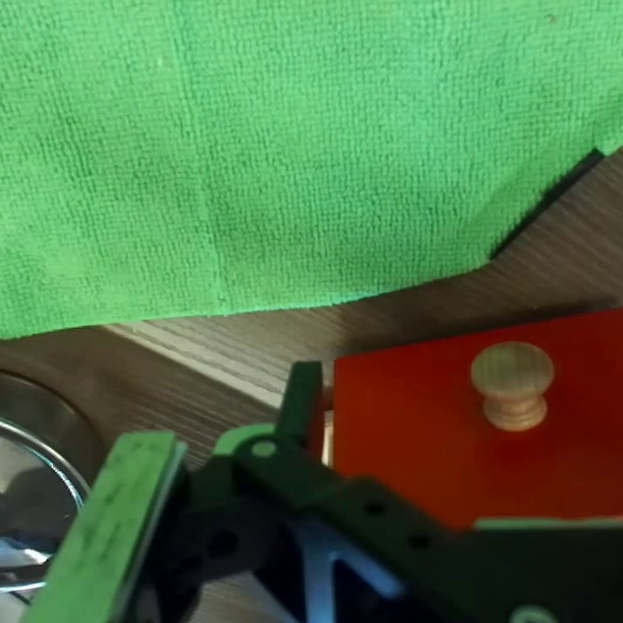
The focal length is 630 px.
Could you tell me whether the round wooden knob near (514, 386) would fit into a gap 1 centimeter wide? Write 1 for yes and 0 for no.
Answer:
0
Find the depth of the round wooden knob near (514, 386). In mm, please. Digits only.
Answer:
174
